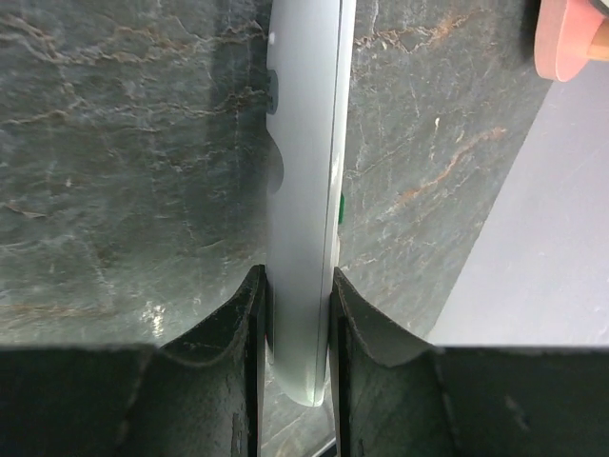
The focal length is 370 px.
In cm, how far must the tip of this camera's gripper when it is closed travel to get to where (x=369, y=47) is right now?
10.0

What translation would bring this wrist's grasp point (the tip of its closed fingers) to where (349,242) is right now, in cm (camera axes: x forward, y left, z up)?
(7.1, -3.0, 1.0)

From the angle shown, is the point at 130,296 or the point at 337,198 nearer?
the point at 337,198

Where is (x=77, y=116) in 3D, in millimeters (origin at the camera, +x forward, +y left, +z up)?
(91, 56, 28)

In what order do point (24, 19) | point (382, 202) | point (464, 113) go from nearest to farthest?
point (24, 19)
point (382, 202)
point (464, 113)

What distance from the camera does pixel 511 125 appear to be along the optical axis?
0.345m

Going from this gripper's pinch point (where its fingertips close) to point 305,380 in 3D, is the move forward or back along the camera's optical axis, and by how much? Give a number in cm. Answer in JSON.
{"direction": "back", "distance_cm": 2.7}

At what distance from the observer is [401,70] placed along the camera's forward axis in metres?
0.180

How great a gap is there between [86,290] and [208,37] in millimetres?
84

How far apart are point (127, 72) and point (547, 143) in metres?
0.451

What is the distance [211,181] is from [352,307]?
66 millimetres

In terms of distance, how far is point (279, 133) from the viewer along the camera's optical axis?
97 millimetres

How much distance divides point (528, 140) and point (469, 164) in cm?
15.5

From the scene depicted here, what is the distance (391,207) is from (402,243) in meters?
0.051

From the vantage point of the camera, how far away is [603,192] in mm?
386

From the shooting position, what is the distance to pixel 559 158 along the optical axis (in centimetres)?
40.5

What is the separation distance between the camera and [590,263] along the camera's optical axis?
0.403 meters

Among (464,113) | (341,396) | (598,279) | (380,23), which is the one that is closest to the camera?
(341,396)

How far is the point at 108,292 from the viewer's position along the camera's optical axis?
0.392 ft

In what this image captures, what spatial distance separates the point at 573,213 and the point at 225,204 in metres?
0.421

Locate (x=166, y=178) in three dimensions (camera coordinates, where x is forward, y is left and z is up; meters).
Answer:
(0.116, 0.043, 0.016)

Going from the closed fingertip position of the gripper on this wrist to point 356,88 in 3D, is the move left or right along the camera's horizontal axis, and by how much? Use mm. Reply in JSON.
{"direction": "right", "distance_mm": 26}

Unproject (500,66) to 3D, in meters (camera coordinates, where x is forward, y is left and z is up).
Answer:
(0.266, -0.143, 0.118)

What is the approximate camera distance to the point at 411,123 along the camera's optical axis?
21.0cm

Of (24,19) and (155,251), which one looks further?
(155,251)

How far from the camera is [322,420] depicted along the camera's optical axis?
0.333m
